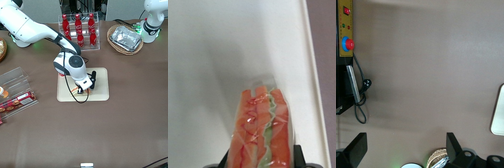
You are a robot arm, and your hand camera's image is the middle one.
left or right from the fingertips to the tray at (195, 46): left
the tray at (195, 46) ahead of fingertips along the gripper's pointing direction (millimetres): 67
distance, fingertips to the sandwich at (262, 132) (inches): 0.9
